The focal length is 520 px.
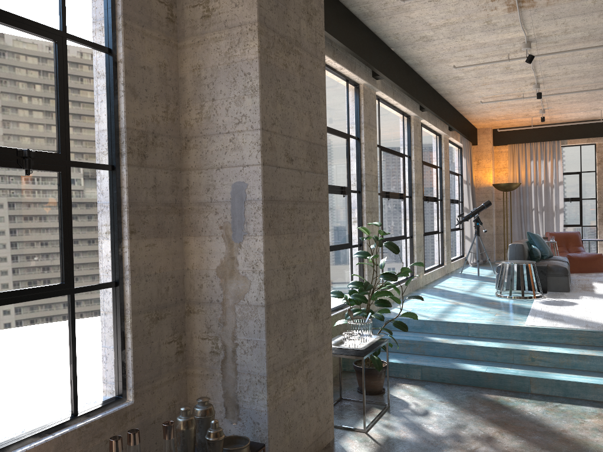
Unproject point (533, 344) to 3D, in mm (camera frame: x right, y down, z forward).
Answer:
(2279, 1161, 5136)

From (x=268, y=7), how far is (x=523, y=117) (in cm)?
965

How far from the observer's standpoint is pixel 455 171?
37.6 feet

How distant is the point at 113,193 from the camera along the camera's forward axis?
2803mm

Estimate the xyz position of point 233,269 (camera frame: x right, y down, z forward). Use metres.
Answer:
(-0.40, 0.25, 3.04)

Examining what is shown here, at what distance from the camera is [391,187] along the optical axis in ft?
23.8

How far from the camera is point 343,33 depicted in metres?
5.01

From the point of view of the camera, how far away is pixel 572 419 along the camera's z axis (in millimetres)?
3993

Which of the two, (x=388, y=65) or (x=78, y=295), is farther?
(x=388, y=65)

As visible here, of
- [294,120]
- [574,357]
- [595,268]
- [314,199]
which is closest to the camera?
[294,120]

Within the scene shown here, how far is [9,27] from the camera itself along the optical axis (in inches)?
90.3

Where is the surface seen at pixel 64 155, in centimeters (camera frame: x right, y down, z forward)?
(-115, -34, 253)

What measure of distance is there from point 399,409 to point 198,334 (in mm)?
2004

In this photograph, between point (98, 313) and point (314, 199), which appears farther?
point (314, 199)

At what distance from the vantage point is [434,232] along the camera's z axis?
956 cm

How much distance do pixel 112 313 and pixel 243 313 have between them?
0.71m

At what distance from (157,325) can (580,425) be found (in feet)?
10.4

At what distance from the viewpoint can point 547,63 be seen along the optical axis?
285 inches

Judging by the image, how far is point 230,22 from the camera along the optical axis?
119 inches

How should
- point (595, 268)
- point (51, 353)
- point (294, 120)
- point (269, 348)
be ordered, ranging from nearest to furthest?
point (51, 353) < point (269, 348) < point (294, 120) < point (595, 268)

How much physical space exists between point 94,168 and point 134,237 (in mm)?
420

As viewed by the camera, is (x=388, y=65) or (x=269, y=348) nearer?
(x=269, y=348)

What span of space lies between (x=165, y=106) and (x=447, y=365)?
3.56 metres
